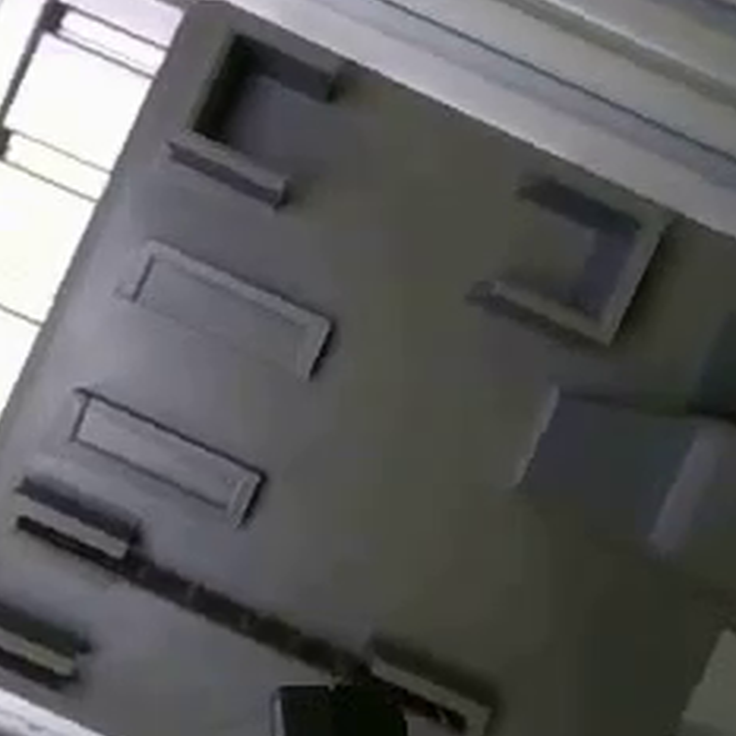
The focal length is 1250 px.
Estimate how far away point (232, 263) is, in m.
0.356
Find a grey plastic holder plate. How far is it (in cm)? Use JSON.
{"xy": [333, 301], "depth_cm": 35.7}
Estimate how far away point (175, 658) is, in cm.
36.2
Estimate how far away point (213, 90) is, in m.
0.326
